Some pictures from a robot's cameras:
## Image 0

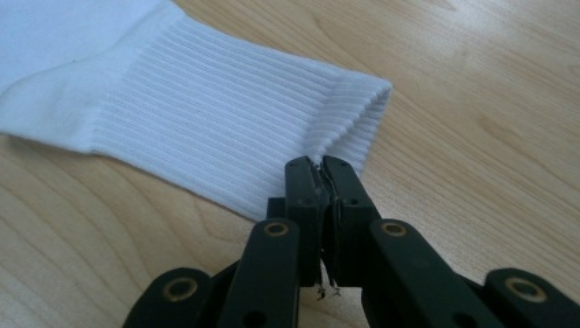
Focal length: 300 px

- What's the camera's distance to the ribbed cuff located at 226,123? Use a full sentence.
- Judging by eye, the ribbed cuff located at 226,123 is 0.125 m from the camera.
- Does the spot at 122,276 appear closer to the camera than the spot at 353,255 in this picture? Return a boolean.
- False
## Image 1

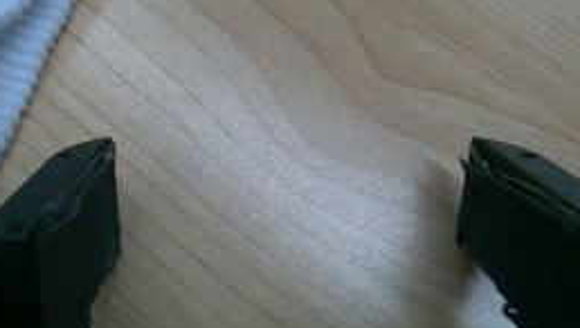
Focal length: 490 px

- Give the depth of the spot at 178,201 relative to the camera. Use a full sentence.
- The depth of the spot at 178,201 is 0.107 m.
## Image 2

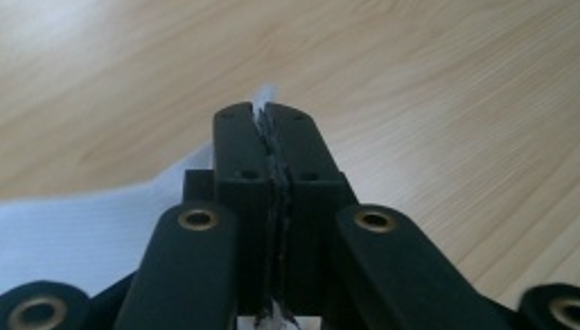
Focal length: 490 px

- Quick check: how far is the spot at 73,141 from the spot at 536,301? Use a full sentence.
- The estimated distance from the spot at 536,301 to the spot at 73,141 is 0.230 m.
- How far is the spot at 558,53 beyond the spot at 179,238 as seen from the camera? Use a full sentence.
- Relative to the camera, the spot at 558,53 is deeper than the spot at 179,238 by 0.250 m.
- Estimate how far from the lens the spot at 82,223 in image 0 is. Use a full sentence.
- The camera is separated from the spot at 82,223 in image 0 by 0.110 m.
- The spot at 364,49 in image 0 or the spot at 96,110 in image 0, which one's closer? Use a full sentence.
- Of the spot at 96,110 in image 0 and the spot at 364,49 in image 0, the lower depth value goes to the spot at 96,110 in image 0.
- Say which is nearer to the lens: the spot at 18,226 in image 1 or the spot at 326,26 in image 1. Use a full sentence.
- In the depth comparison of the spot at 18,226 in image 1 and the spot at 326,26 in image 1, the closer one is the spot at 18,226 in image 1.
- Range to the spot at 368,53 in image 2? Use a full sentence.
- The range from the camera to the spot at 368,53 in image 2 is 0.303 m.
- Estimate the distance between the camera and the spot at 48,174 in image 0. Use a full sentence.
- Judging by eye, the spot at 48,174 in image 0 is 0.114 m from the camera.
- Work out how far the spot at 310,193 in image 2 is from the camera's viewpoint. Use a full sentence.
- From the lens, the spot at 310,193 in image 2 is about 0.087 m away.
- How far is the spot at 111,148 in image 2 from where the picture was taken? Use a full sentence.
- The camera is separated from the spot at 111,148 in image 2 by 0.245 m.
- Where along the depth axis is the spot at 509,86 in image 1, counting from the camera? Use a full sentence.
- Looking through the camera, the spot at 509,86 in image 1 is about 0.121 m away.
